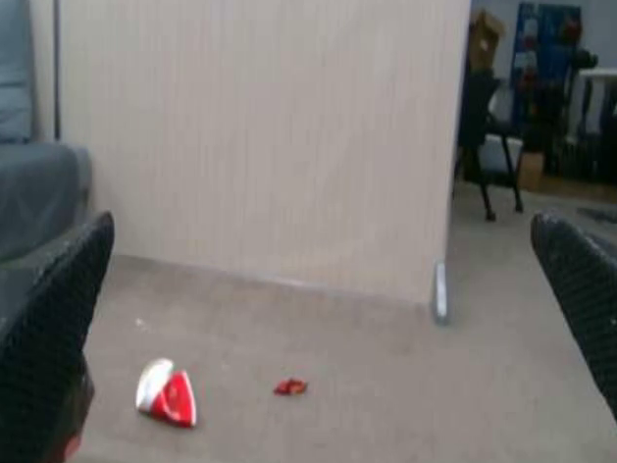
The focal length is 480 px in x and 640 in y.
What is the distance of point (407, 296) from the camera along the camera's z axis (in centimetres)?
161.0

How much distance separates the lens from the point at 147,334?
3.963 ft

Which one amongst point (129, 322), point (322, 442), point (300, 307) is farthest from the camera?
point (300, 307)

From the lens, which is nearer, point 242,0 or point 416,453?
point 416,453

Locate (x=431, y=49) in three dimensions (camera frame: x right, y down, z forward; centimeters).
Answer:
(36.5, -40.9, 144.0)

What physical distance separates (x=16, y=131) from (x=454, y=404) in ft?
4.727

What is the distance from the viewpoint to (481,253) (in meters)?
2.343

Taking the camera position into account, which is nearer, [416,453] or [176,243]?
[416,453]

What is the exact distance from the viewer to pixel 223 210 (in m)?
1.645

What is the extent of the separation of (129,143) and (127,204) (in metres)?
0.168

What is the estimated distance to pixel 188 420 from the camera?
0.906 metres

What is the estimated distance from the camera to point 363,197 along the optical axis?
5.150 feet

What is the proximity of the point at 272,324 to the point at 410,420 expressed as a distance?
18.90 inches

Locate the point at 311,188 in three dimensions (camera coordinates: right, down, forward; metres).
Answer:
(0.008, -0.106, 1.588)

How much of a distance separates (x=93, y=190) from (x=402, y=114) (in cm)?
110.5

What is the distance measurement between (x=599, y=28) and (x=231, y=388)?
6226 millimetres

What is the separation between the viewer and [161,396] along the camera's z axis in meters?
0.930

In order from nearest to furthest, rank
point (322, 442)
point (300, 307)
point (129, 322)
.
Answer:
point (322, 442) → point (129, 322) → point (300, 307)

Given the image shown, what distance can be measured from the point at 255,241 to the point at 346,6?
2.135ft

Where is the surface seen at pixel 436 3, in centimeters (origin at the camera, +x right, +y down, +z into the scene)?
(37.3, -50.2, 140.9)

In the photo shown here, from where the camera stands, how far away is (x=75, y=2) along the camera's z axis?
61.41 inches

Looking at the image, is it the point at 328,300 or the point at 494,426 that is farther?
the point at 328,300

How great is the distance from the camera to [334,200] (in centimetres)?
158.5
